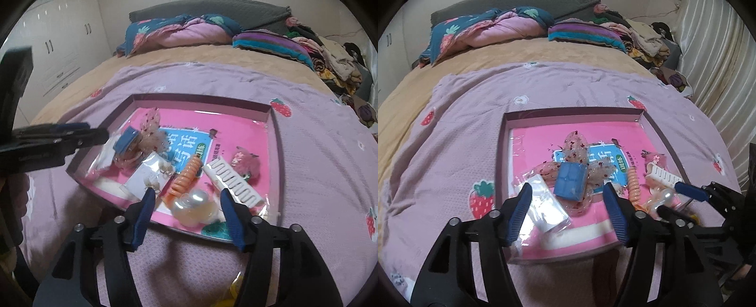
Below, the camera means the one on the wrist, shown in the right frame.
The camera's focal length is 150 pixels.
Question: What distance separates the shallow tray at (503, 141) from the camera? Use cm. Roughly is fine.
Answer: 21 centimeters

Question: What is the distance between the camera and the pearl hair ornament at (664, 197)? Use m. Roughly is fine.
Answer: 0.16 meters

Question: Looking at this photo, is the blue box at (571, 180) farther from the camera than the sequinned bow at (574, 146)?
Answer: no

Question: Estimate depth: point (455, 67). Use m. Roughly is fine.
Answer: 0.49 meters

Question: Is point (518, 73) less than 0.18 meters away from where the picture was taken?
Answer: no

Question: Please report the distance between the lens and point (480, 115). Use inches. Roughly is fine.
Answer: 10 inches

